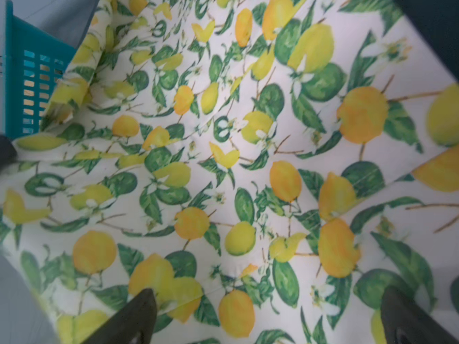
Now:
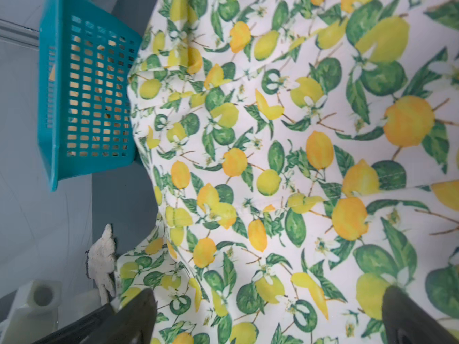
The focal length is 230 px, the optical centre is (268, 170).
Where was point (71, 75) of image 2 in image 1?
[25, 110]
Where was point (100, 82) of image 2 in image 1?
hidden
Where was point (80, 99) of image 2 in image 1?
hidden
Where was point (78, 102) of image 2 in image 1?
hidden
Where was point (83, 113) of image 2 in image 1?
hidden
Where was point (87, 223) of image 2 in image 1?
hidden
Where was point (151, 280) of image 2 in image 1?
hidden
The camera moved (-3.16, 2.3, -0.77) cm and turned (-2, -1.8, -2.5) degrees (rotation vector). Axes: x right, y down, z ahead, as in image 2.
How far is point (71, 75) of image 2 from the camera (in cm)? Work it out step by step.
In image 1: (25, 110)
Lens distortion: small, but non-square pixels can throw off triangulation
Depth by eye ≈ 29.0 cm
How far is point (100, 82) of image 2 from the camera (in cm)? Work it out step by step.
In image 1: hidden, so can't triangulate
Depth by eye ≈ 32.3 cm
